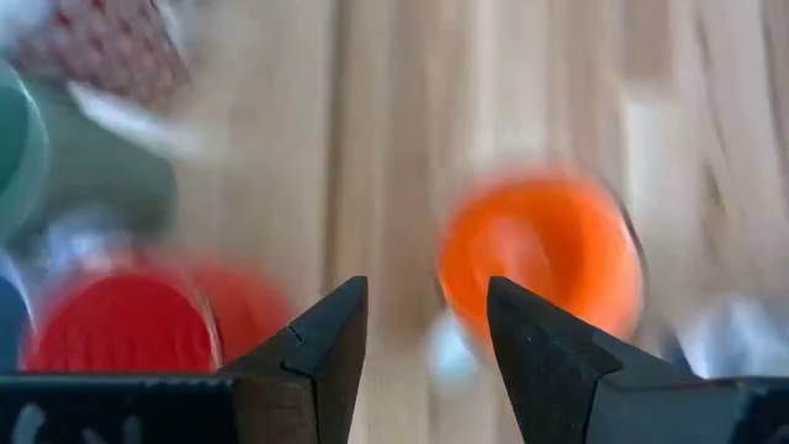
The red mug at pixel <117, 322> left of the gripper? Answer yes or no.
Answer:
Yes.
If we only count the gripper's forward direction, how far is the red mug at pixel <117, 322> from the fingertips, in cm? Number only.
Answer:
4.9
